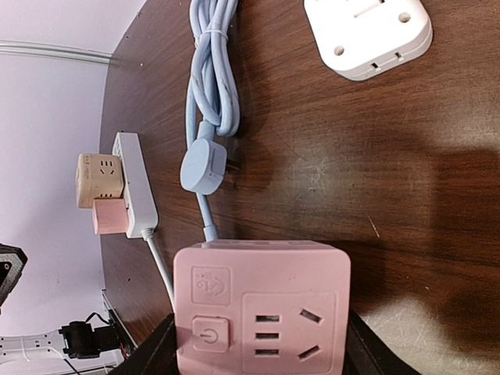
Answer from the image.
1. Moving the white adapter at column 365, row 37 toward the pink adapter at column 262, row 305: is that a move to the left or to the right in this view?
left
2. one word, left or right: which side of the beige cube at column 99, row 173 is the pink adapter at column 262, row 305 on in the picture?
right
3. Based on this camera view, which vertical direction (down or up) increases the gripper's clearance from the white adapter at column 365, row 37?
down
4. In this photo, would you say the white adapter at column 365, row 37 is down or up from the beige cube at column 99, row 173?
up
